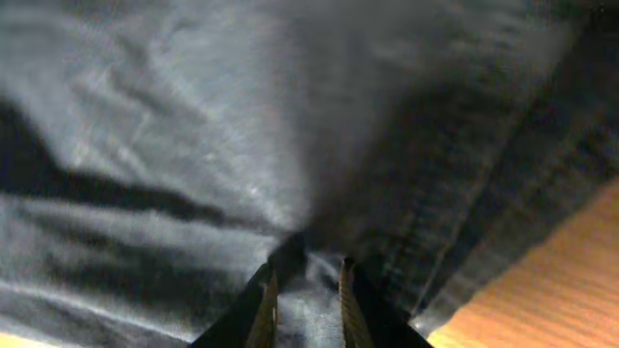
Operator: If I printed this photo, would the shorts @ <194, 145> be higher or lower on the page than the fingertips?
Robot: In the photo, the shorts @ <194, 145> appears higher than the fingertips.
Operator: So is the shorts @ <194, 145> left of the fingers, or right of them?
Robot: Easy: left.
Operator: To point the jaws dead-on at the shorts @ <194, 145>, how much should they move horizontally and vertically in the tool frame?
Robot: Move the gripper 36mm left and 37mm up.
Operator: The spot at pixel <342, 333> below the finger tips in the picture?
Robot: Yes.
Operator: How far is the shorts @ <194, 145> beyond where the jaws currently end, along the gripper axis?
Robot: Approx. 24mm.
